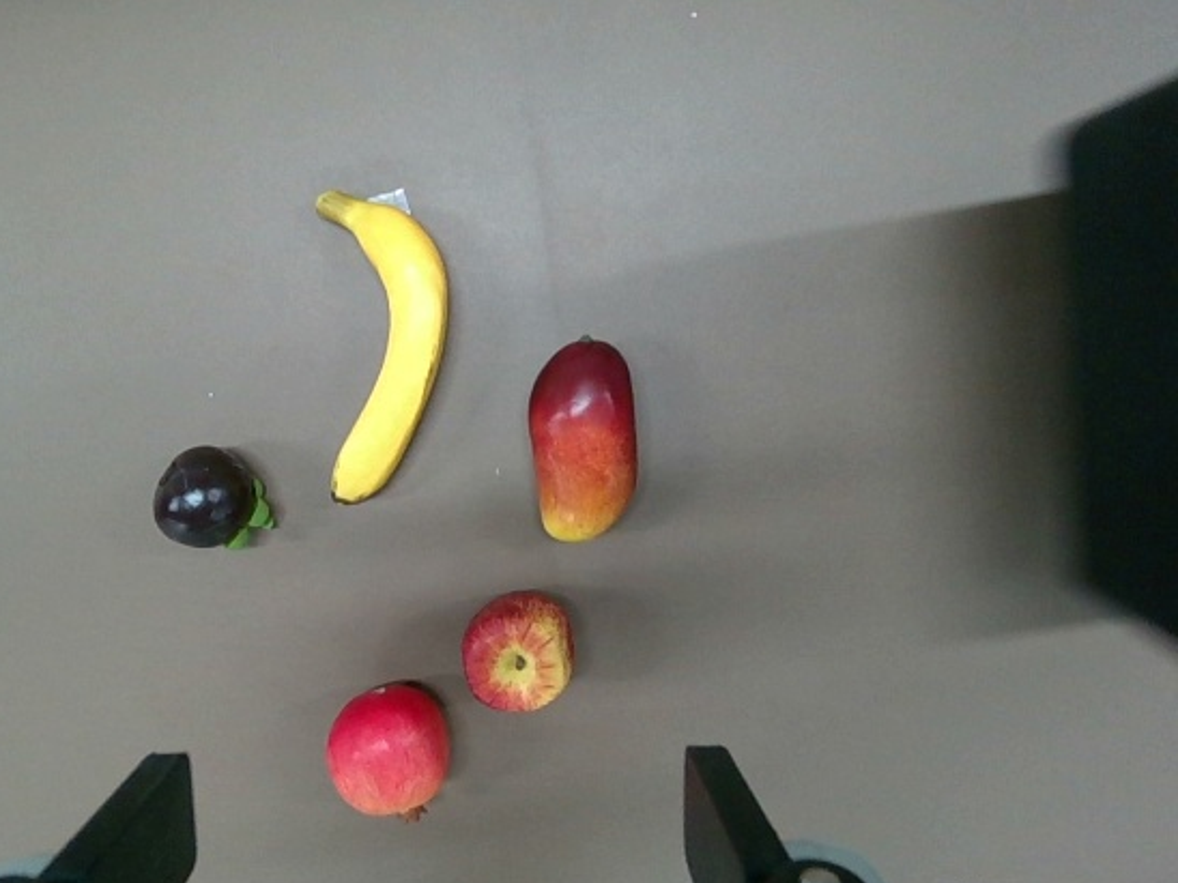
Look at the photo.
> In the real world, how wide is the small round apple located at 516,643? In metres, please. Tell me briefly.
0.065 meters, roughly.
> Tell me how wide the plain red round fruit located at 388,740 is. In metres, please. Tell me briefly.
About 0.076 meters.
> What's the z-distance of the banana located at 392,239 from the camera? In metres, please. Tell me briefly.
Somewhere near 0.489 meters.
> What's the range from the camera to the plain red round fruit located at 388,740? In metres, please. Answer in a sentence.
Its depth is about 0.505 meters.
